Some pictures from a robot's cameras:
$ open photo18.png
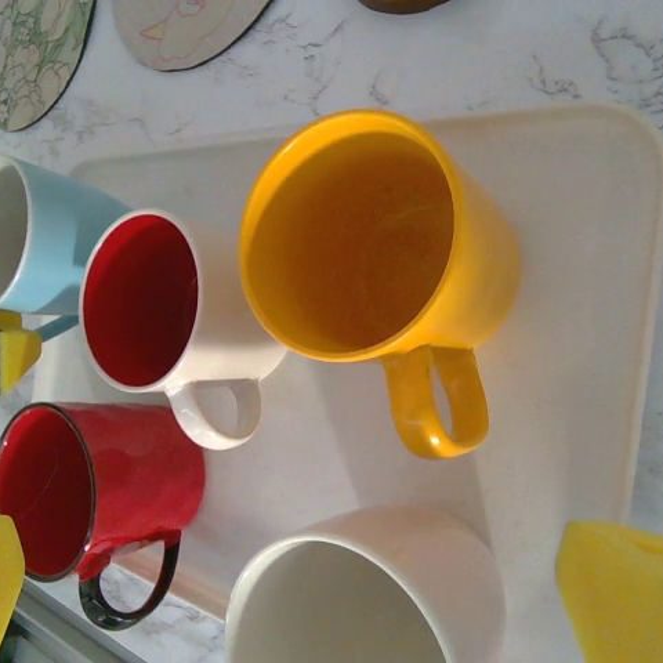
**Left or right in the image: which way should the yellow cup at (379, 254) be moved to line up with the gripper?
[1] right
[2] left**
[2]

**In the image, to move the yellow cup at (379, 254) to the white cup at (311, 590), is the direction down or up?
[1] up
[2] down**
[2]

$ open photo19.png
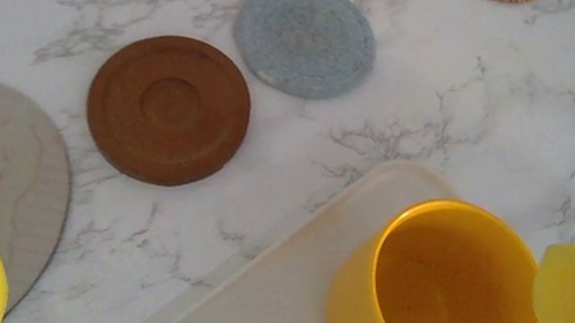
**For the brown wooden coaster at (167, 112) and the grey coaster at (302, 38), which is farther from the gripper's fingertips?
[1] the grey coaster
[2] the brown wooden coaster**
[1]

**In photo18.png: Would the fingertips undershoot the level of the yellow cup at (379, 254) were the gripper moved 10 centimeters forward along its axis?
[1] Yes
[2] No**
[1]

